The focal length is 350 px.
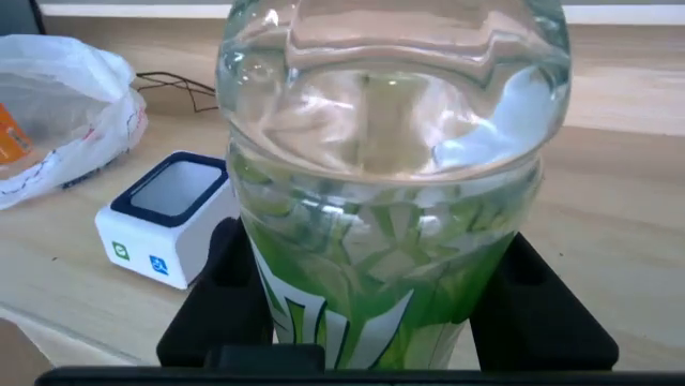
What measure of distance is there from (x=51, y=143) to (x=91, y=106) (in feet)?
0.306

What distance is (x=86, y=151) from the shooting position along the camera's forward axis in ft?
1.486

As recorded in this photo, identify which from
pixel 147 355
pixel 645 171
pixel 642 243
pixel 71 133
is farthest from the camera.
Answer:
pixel 71 133

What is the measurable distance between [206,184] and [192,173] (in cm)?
2.7

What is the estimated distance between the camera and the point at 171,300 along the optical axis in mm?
299

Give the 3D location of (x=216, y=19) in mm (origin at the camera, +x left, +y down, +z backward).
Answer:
(228, -317, -647)

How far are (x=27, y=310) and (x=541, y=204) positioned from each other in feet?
1.637

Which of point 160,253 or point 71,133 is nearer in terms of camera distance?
point 160,253

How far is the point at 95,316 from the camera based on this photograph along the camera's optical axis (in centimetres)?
29.3

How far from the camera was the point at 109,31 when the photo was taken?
0.760m

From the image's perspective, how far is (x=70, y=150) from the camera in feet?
1.449

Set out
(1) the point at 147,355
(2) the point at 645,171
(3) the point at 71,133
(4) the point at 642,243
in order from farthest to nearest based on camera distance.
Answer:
(3) the point at 71,133 → (2) the point at 645,171 → (4) the point at 642,243 → (1) the point at 147,355

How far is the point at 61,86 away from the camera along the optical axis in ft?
1.825

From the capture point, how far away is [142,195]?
0.322 m

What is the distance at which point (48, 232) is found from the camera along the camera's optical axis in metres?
0.386

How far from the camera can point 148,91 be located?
750 millimetres

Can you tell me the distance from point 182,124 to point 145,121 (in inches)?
3.24

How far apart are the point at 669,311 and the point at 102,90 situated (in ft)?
2.428

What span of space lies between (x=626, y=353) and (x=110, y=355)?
0.377 m

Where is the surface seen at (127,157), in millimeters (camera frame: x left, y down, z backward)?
(313, -51, -515)

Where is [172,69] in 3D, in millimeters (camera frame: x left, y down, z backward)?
(361, -263, -754)

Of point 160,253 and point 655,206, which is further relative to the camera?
point 655,206

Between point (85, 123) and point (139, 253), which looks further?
point (85, 123)
